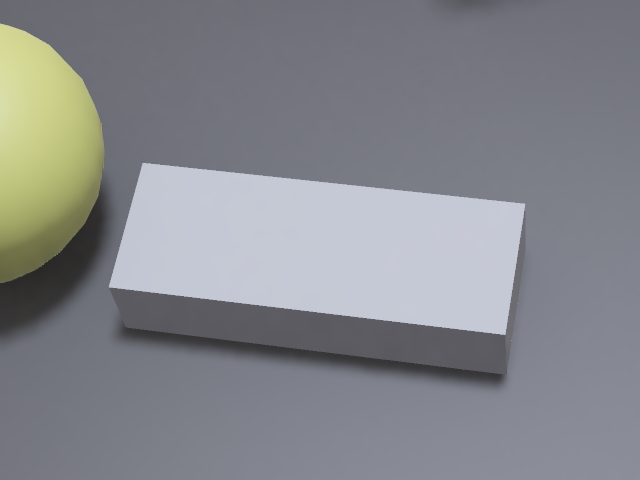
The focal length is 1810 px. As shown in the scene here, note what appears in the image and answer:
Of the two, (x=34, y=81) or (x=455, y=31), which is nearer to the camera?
(x=34, y=81)

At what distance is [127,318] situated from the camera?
508mm

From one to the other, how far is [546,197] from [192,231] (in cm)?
10.3

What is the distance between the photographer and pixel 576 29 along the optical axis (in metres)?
0.549

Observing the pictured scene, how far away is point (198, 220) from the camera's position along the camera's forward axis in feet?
1.642

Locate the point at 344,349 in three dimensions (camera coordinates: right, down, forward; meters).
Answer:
(0.007, 0.030, 0.499)

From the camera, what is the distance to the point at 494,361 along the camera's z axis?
48.8 centimetres

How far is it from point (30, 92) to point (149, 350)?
81mm

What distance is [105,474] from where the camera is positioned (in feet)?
1.613

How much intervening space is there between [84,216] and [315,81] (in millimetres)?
89

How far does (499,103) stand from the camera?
1.766 ft

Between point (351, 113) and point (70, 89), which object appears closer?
point (70, 89)

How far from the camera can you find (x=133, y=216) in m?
0.503

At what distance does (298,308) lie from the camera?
0.483 meters

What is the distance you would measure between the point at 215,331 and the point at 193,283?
2.0 cm

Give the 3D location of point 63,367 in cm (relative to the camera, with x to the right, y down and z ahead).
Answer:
(-7.2, 3.6, 50.9)

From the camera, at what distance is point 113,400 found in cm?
50.2

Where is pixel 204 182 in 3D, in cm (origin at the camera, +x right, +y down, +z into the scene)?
(-3.2, -1.6, 50.6)
